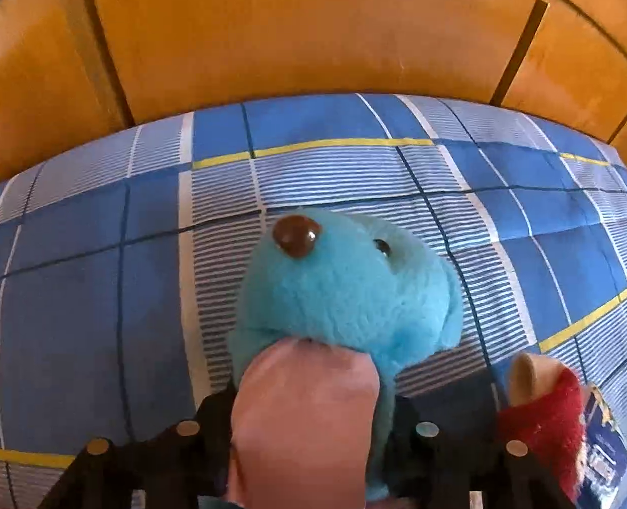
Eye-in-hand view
Operator: How far is the orange wood-panelled wall @ (258, 27) from where the picture was taken? (in m) Roughly is fine. Just the number. Not visible? Then just say "not visible".
Robot: 0.18
Operator: the camera and the point at (105, 156) less than 0.079 m apart? Write 1 for yes and 0 for no.
Robot: 0
Operator: Let me know the depth of the point at (298, 459). (in m) Roughly is fine. Just the number.
Robot: 0.07
Operator: Locate a blue plaid bed sheet with one point. Not visible? Then just say "not visible".
Robot: (72, 299)
